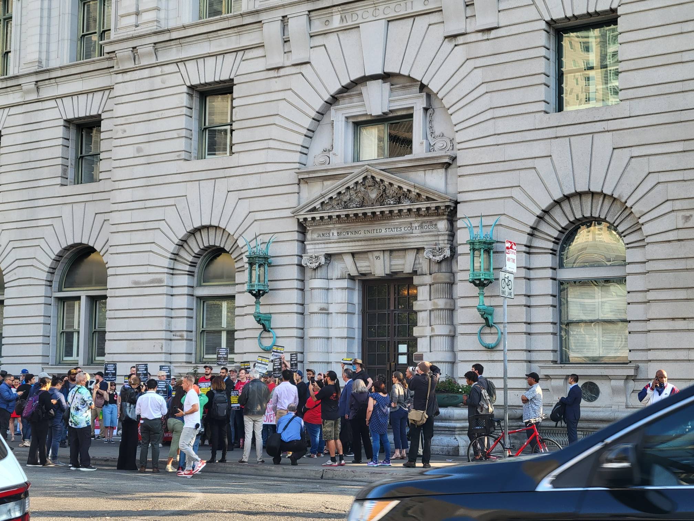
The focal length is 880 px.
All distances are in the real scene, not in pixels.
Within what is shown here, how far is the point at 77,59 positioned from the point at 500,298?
18.5m

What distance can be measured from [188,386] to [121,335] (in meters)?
11.9

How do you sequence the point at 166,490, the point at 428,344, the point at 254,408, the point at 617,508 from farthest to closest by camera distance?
the point at 428,344 → the point at 254,408 → the point at 166,490 → the point at 617,508

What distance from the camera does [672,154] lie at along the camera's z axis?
2033 cm

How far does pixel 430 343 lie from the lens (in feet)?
76.4

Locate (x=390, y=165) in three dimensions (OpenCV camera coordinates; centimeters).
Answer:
(117, -256, 2394)

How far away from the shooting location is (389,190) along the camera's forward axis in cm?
2370

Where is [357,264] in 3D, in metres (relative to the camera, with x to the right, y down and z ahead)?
(0.29, 0.11, 24.61)

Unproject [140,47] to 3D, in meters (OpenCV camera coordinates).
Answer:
(-6.74, -6.96, 28.81)

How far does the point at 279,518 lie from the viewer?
1131cm

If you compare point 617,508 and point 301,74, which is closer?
point 617,508

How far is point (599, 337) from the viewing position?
2150cm

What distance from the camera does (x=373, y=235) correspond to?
79.1 ft

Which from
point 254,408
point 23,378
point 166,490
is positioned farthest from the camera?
point 23,378

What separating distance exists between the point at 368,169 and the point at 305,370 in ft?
19.6

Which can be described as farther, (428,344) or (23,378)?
(23,378)

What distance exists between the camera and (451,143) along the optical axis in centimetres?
2364

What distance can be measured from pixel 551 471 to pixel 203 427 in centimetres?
1865

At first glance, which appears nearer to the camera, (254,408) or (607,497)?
(607,497)

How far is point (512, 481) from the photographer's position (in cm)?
479

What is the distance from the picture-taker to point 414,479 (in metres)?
5.31

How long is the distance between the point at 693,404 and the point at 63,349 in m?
29.0

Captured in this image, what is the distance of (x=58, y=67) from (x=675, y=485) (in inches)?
1197
